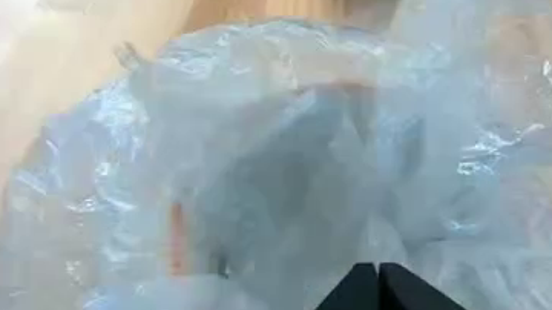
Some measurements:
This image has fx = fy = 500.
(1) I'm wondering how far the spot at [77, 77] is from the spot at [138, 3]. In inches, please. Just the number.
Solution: 2.8
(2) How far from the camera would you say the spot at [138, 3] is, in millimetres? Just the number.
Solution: 342
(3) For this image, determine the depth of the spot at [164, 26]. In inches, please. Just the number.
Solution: 13.0
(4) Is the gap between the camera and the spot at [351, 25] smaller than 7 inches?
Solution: no
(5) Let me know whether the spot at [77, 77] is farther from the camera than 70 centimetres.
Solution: no
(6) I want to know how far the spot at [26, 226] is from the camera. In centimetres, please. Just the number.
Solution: 22.6
